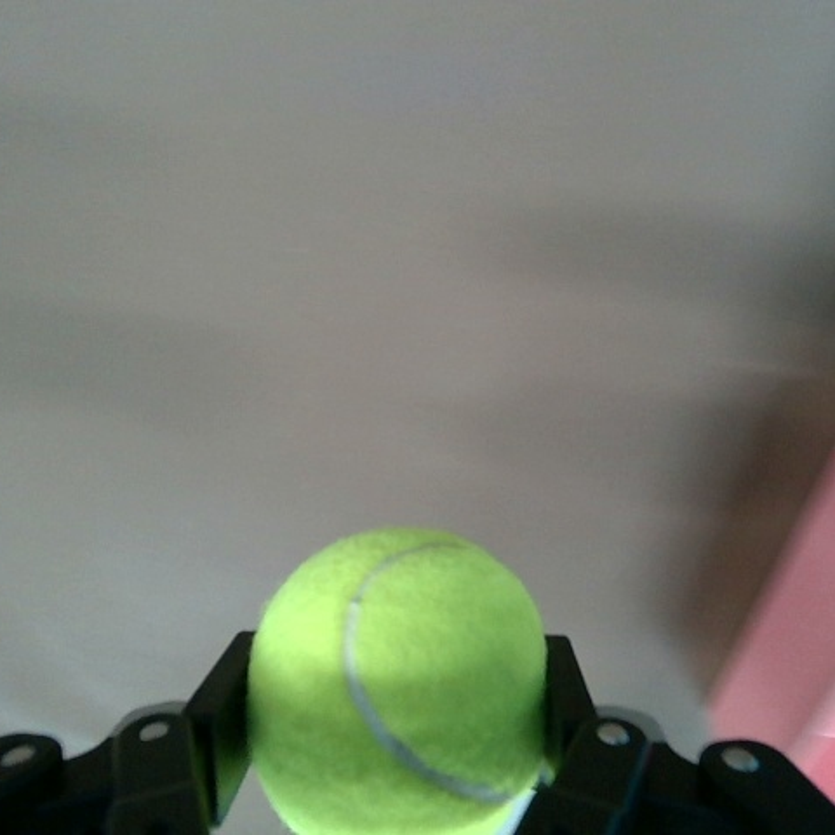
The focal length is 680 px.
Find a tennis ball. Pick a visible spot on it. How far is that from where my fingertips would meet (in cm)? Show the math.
Where the fingertips would meet: pixel (407, 665), depth: about 16.4 cm
Tennis ball: pixel (399, 656), depth: about 12.3 cm
Forward = object depth - fingertip depth = 12.3 - 16.4 = -4.1 cm
Right of the fingertips: about 0.1 cm
Down from the fingertips: about -1.6 cm
Distance = sqrt(forward^2 + right^2 + down^2) = sqrt((-4.1)^2 + 0.1^2 + (-1.6)^2) = 4.4 cm
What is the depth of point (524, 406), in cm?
34.8
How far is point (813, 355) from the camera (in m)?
0.33
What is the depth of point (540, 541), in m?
0.39
